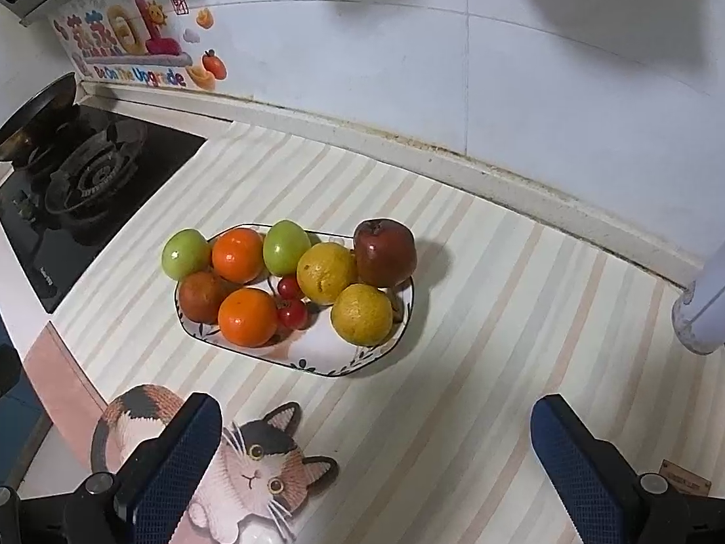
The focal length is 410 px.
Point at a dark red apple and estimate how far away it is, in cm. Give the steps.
Pixel: (386, 252)
Opposite edges: (381, 218), (389, 286)
Size in pixels = √((389 − 381)² + (286 − 218)²) = 68 px
Physical size ≈ 6.4 cm
Depth = focal length × physical size / size in pixels = 410 × 6.4 / 68 = 38.6 cm
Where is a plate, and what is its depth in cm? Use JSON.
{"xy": [317, 350], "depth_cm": 40.6}
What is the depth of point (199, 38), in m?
0.54
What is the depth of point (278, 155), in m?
0.59
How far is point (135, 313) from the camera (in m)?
0.47
